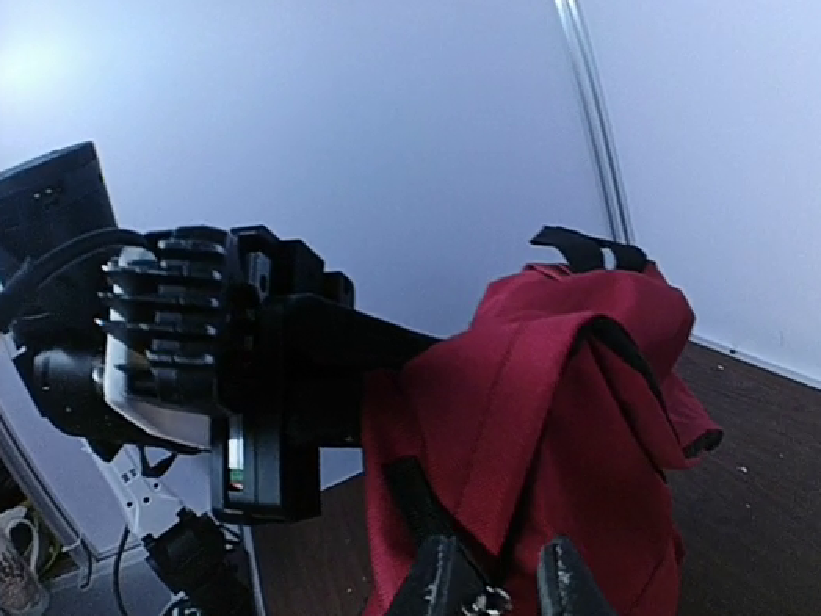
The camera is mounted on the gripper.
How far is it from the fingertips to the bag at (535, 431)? 4.3cm
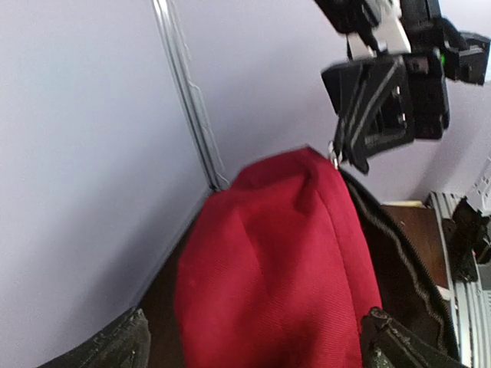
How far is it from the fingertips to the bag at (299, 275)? 3.4cm
